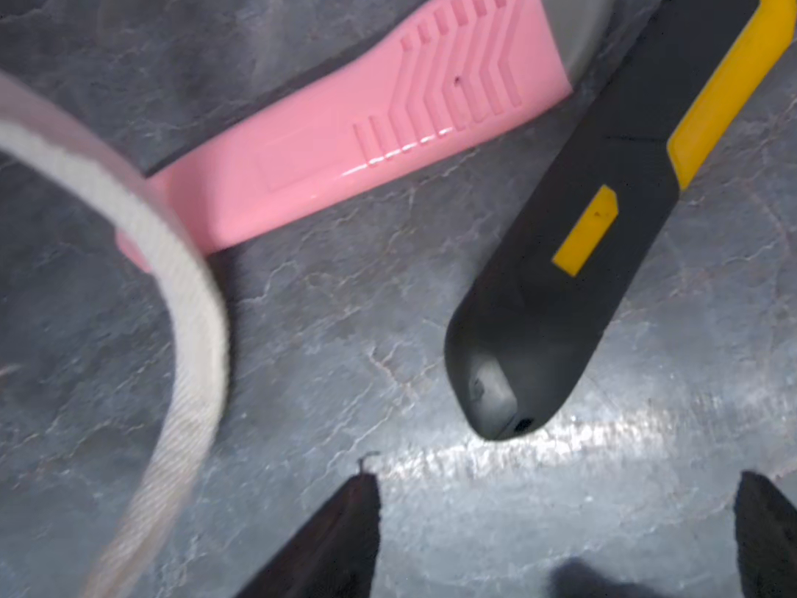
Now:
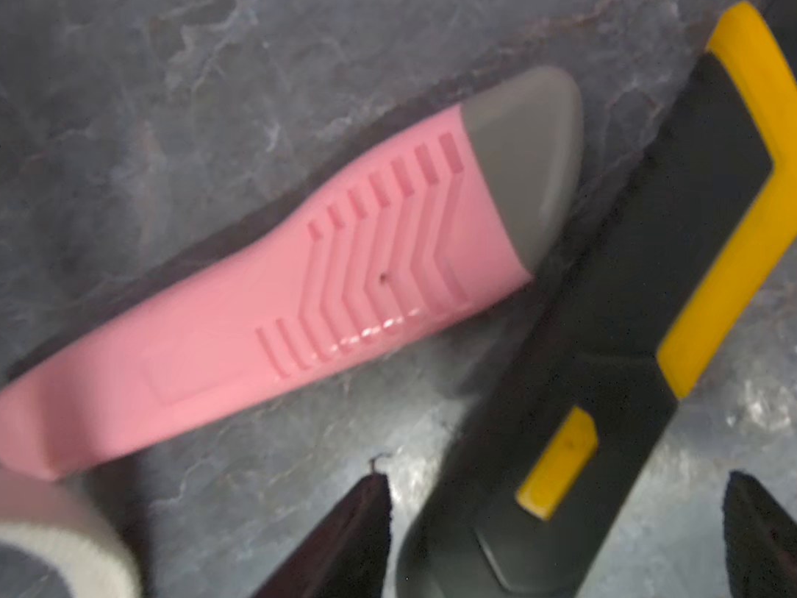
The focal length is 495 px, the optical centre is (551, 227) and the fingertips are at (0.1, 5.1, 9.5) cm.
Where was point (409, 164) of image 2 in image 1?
out of view
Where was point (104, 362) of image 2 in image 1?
[225, 157]
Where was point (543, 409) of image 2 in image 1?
[576, 190]
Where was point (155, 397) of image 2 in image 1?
[264, 185]
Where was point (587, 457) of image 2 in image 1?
[610, 224]
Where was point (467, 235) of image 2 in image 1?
[525, 47]
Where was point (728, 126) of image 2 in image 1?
out of view
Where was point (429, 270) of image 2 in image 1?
[494, 76]
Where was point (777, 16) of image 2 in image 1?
out of view
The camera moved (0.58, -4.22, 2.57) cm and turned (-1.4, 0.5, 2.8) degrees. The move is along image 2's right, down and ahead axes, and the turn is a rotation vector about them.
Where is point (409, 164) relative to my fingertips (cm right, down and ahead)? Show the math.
In image 1: out of view, so can't triangulate
Depth by eye ≈ 8.7 cm
Right of the camera = (x - centre x) × depth / focal length = (409 - 551) × 8.7 / 495 = -2.5 cm
Down from the camera = (y - centre y) × depth / focal length = (164 - 227) × 8.7 / 495 = -1.1 cm
Offset = (right, down, depth) - fingertips = (-2.5, -1.1, 8.7) - (0.1, 5.1, 9.5) = (-2.6, -6.2, -0.8) cm
Would closing now pinch that exact spot? no
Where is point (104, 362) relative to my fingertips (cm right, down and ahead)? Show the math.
In image 1: (225, 157)
Lens distortion: small
Corrected for the turn = (225, 157) rotated by (1.4, -0.5, -2.8) degrees = (214, 160)
Shift in y = 160 - 362 = -202 px
Pixels from centre = 160 - 227 = -67 px
Depth = (focal length × move down - pixels from centre × move ahead) / shift = (495 × (-4.22) - (-67) × 2.57) / (-202) = (-2088.9 - (-172.19)) / (-202) = -1916.71 / (-202) = 9.5 cm
Right of the camera ≈ -8.6 cm
Down from the camera ≈ 2.4 cm
Offset = (right, down, depth) - fingertips = (-8.6, 2.4, 9.5) - (0.1, 5.1, 9.5) = (-8.7, -2.7, 0.0) cm
Would closing now pinch that exact spot? no
